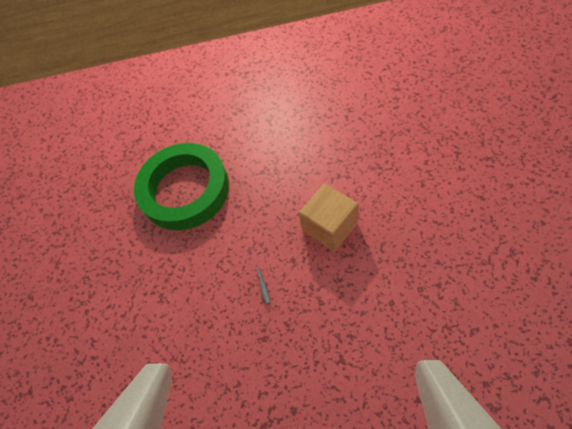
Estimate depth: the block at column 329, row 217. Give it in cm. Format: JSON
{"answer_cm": 43.7}
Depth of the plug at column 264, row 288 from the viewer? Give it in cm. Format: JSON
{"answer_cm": 44.8}
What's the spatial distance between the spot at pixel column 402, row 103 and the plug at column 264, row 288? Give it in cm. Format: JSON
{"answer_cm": 30.2}
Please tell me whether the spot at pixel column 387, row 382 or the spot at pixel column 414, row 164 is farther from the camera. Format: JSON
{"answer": "spot at pixel column 414, row 164"}
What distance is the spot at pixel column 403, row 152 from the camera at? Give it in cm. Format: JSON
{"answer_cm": 51.8}
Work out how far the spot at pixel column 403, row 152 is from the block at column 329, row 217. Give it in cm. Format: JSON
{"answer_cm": 15.0}
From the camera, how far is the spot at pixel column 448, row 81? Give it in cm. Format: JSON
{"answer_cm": 56.3}
